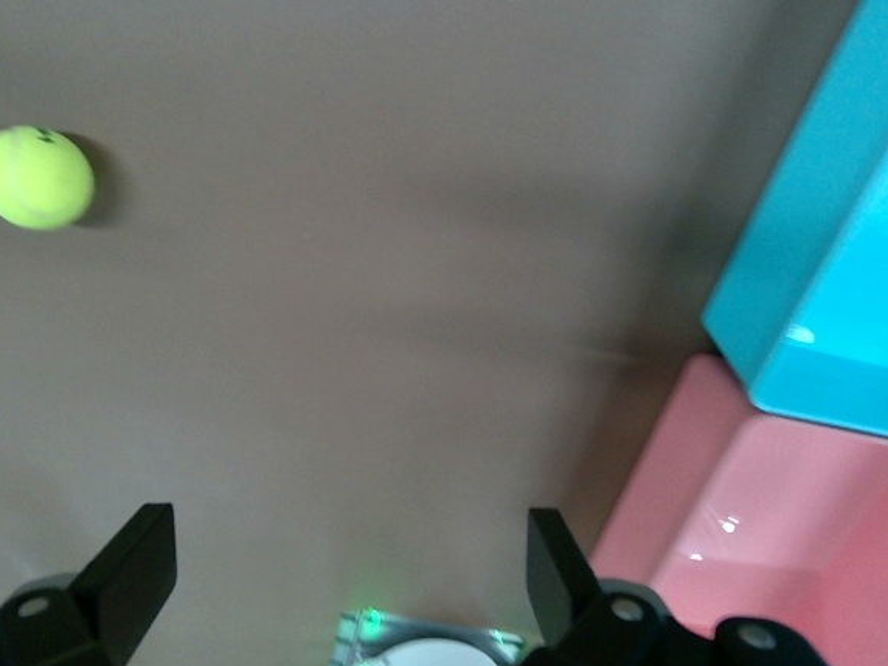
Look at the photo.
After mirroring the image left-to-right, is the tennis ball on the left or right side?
right

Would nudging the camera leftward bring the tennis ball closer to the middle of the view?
yes

